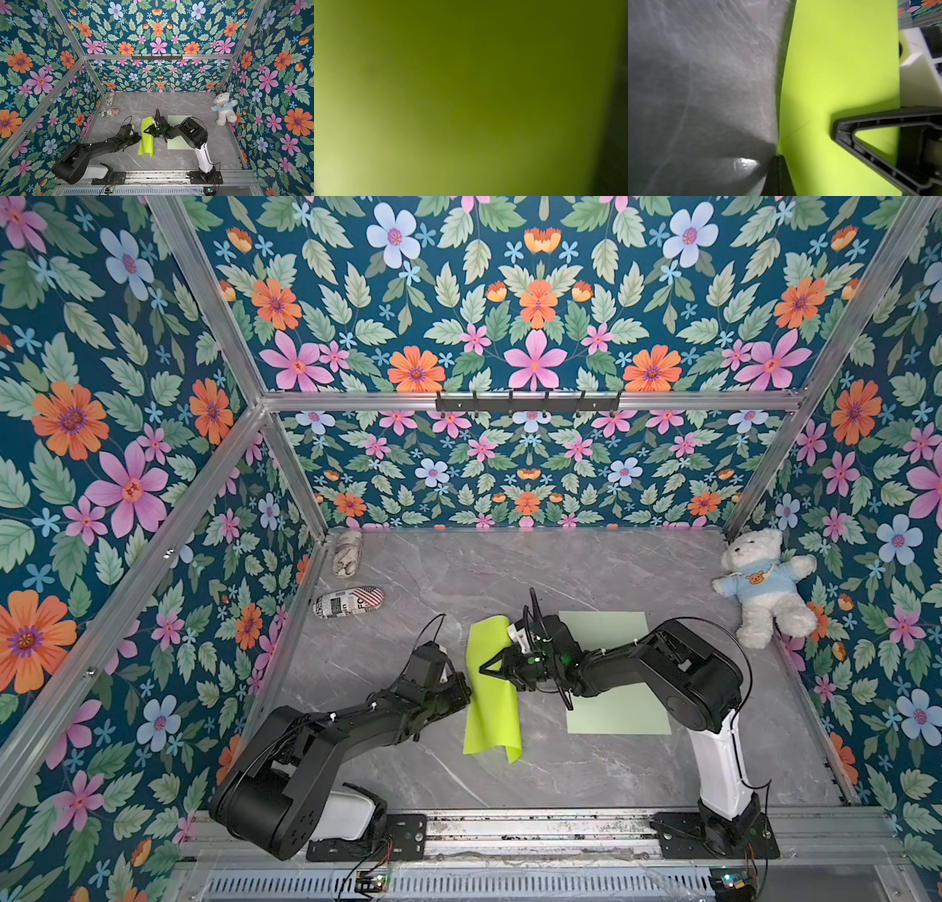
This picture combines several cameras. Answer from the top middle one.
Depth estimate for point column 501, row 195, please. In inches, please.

That's 2.6 inches.

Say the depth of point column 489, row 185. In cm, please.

I'd say 6.5 centimeters.

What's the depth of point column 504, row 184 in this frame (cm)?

The camera is 6.6 centimeters from point column 504, row 184.

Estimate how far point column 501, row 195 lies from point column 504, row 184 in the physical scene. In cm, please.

Roughly 0.4 centimeters.

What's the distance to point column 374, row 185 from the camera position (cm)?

Somewhere near 5.7 centimeters.

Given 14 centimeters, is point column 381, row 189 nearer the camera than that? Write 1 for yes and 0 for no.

1

